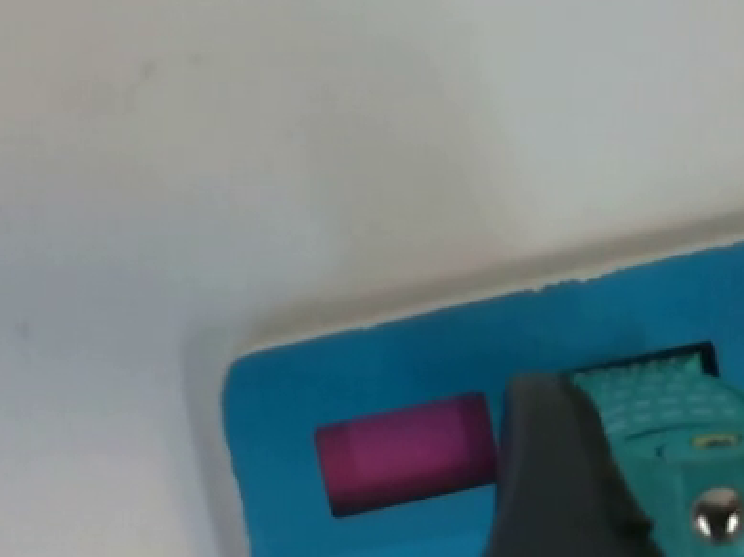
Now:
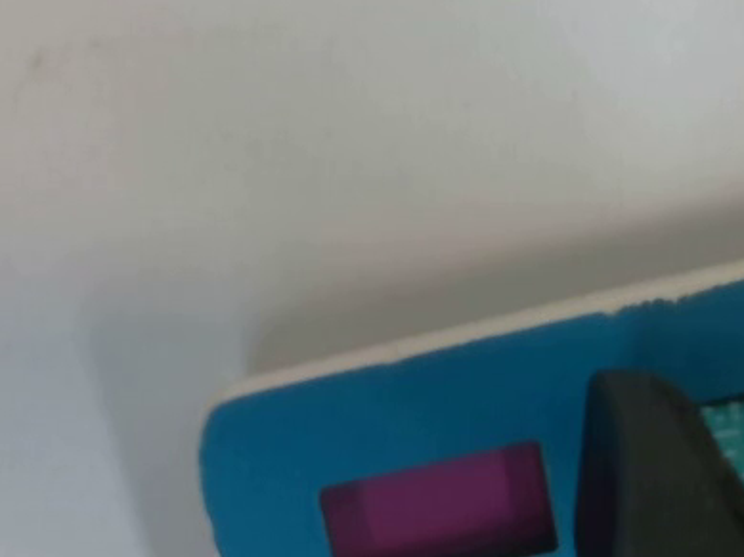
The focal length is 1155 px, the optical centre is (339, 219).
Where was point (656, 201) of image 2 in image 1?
[631, 200]
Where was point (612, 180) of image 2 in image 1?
[596, 182]
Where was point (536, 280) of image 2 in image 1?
[532, 260]
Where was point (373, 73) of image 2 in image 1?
[408, 88]
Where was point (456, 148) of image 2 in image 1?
[471, 150]
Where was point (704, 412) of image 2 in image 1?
on the gripper
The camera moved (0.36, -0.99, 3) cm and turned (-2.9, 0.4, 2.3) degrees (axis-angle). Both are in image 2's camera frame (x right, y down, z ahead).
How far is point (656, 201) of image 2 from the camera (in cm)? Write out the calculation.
Same point in image 1: (631, 200)
Lens distortion: small
Without the rotation = (631, 200) rotated by (2.9, -0.4, -2.3) degrees = (621, 130)
Shift in y = 130 - 201 = -71 px
Pixels from centre = 130 - 219 = -89 px
Depth = (focal length · move down - pixels from centre · move ahead) / shift = (1155 · (-0.99) - (-89) · 3) / (-71) = (-1143.45 - (-267)) / (-71) = -876.45 / (-71) = 12.3 cm
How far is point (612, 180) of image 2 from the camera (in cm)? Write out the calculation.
Same point in image 1: (596, 182)
Lens distortion: small
Without the rotation = (596, 182) rotated by (2.9, -0.4, -2.3) degrees = (585, 113)
Shift in y = 113 - 180 = -67 px
Pixels from centre = 113 - 219 = -106 px
Depth = (focal length · move down - pixels from centre · move ahead) / shift = (1155 · (-0.99) - (-106) · 3) / (-67) = (-1143.45 - (-318)) / (-67) = -825.45 / (-67) = 12.3 cm
